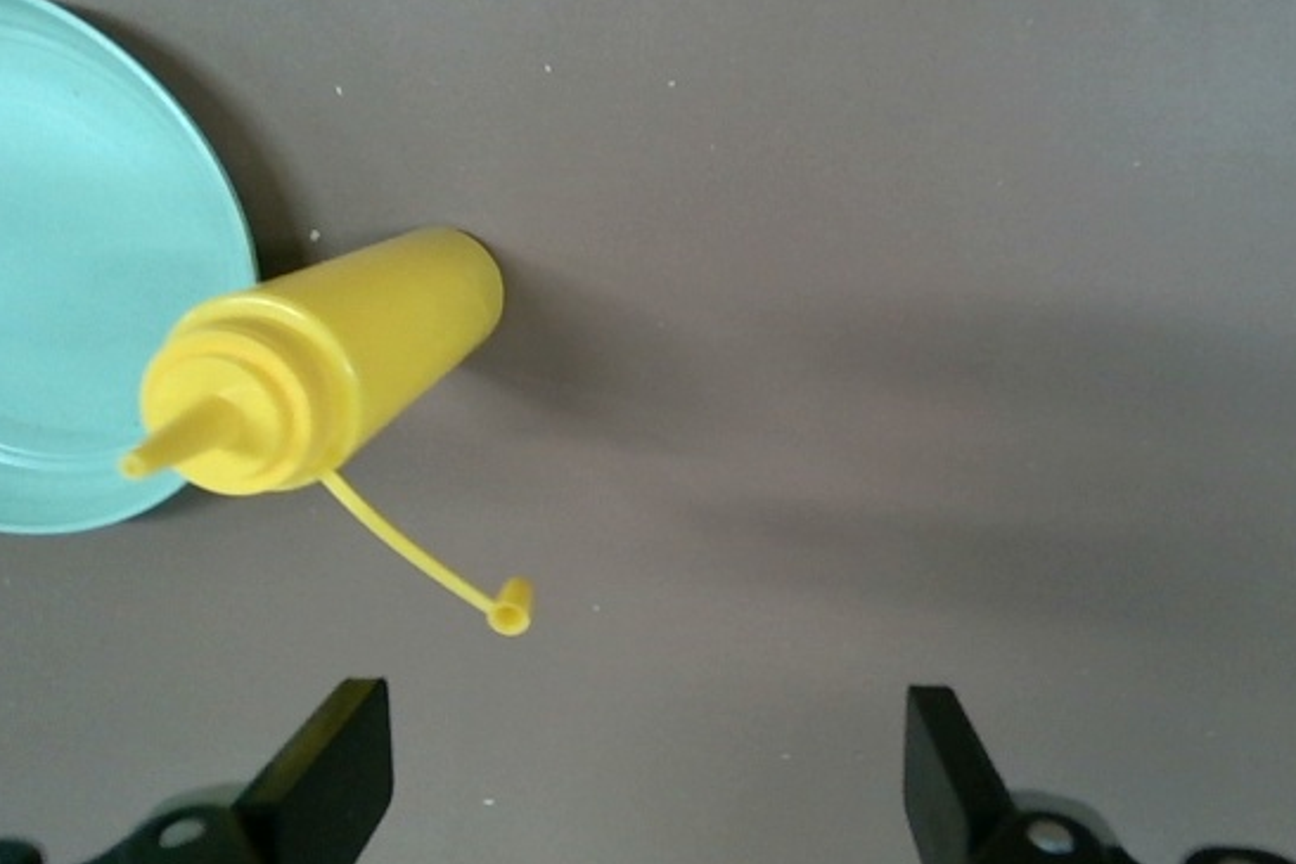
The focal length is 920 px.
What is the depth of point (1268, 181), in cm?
32.1
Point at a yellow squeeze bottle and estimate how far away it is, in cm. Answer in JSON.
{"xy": [276, 377], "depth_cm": 19.4}
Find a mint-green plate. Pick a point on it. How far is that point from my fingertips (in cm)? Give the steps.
Where the fingertips would meet: pixel (656, 709), depth ≈ 16.4 cm
Mint-green plate: pixel (98, 216), depth ≈ 32.8 cm
Ahead = object depth - fingertip depth = 32.8 - 16.4 = 16.4 cm
Right of the fingertips ≈ -21.3 cm
Down from the fingertips ≈ -11.7 cm
Total distance = √(ahead² + right² + down²) = √(16.4² + (-21.3)² + (-11.7)²) = 29.3 cm
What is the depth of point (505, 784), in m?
0.40
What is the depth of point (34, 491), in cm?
34.8
